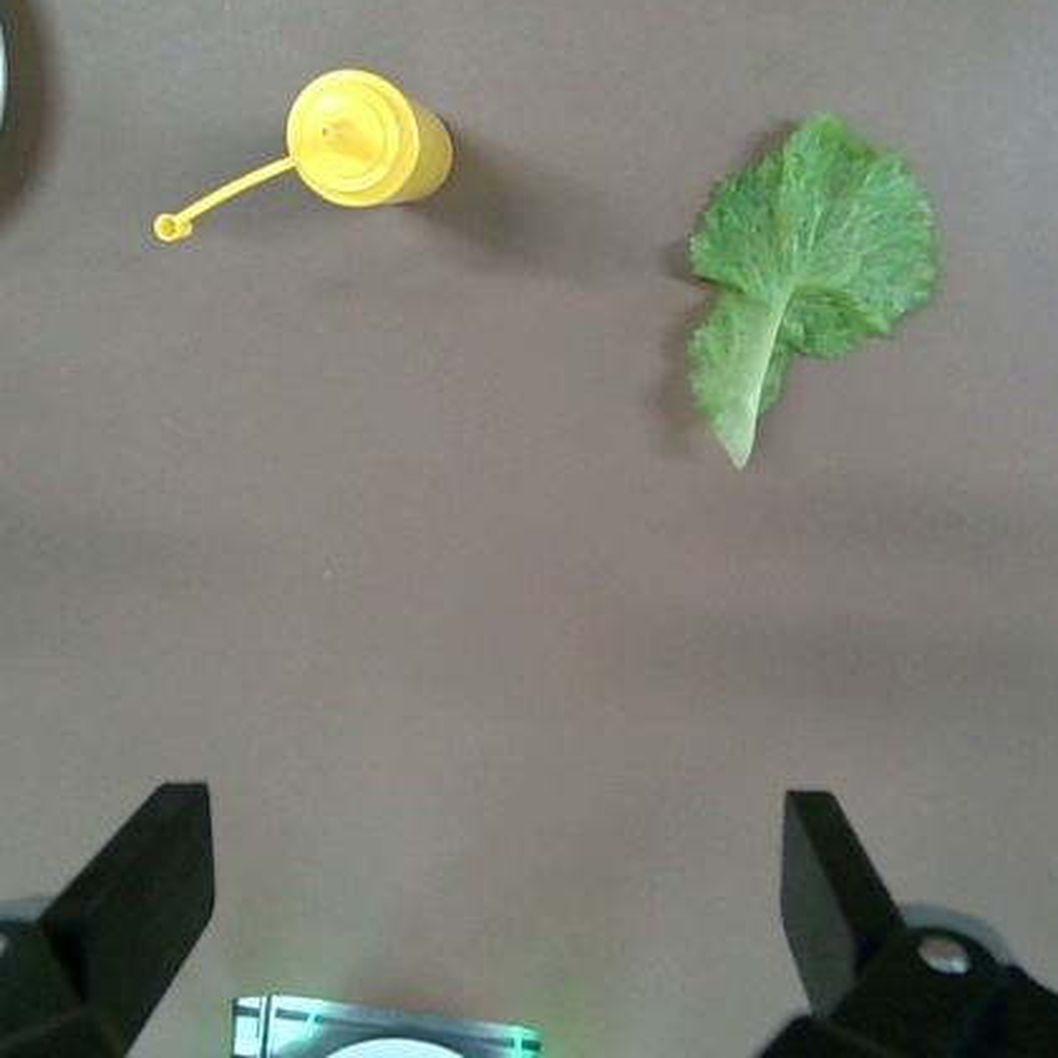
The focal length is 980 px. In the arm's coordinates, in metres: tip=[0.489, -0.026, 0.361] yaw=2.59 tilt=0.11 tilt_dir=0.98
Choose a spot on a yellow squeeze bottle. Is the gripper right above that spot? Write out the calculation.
Yellow squeeze bottle: pixel (366, 144)
Going straight down, the gripper lands at: (546, 414)
Error right in the picture ≈ -0.059 m
Error up in the picture ≈ 0.126 m
Picture right, in the arm's axes = (cos(yaw), sin(yaw)) = (cos(2.59), sin(2.59)) = (-0.852, 0.524)
Picture up, in the arm's axes = (-sin(yaw), cos(yaw)) = (-0.524, -0.852)
Move = error right × picture right + error up × picture up = -0.059 × (-0.852, 0.524) + 0.126 × (-0.524, -0.852) = (-0.016, -0.138) m
New position = tip + move = (0.489, -0.026) + (-0.016, -0.138) = (0.473, -0.164) m
Length of the move = √((-0.016)² + (-0.138)²) = 0.139 m
Lined up (within 0.02 m)? 0.139 ≥ 0.02, so no
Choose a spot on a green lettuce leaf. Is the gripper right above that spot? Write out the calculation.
Green lettuce leaf: pixel (812, 240)
Going straight down, the gripper lands at: (546, 414)
Error right in the picture ≈ 0.133 m
Error up in the picture ≈ 0.090 m
Picture right, in the arm's axes = (cos(yaw), sin(yaw)) = (cos(2.59), sin(2.59)) = (-0.852, 0.524)
Picture up, in the arm's axes = (-sin(yaw), cos(yaw)) = (-0.524, -0.852)
Move = error right × picture right + error up × picture up = 0.133 × (-0.852, 0.524) + 0.090 × (-0.524, -0.852) = (-0.160, -0.007) m
New position = tip + move = (0.489, -0.026) + (-0.160, -0.007) = (0.329, -0.033) m
Length of the move = √((-0.160)² + (-0.007)²) = 0.160 m
Lined up (within 0.02 m)? 0.160 ≥ 0.02, so no
